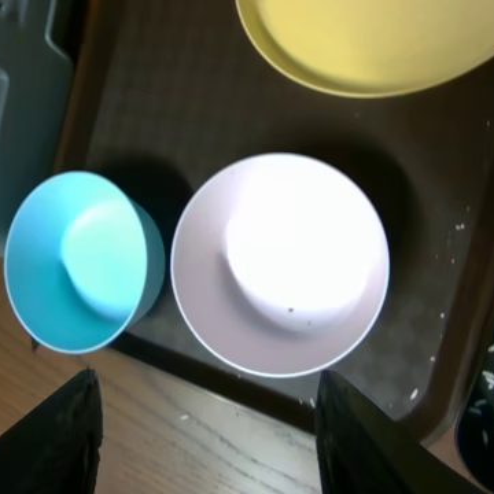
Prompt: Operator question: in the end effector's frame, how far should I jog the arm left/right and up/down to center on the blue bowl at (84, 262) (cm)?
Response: In the gripper's own frame, pointing the fingers straight at the blue bowl at (84, 262) calls for a shift of 9.4 cm left and 8.5 cm down.

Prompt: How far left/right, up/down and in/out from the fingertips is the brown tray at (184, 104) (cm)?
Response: Reaching the brown tray means the fingers travel 1.5 cm left, 3.0 cm up and 26.0 cm forward.

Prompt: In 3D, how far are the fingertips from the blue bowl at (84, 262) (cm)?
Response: Straight-line range from the fingertips to the blue bowl at (84, 262): 26.8 cm.

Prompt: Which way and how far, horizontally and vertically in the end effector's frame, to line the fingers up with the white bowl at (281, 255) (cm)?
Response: To line the gripper up with the white bowl at (281, 255) in its own frame, it should move 4.8 cm right and 5.1 cm down.

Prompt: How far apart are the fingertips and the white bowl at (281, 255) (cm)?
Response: The Euclidean distance from the gripper fingertips to the white bowl at (281, 255) is 19.4 cm.

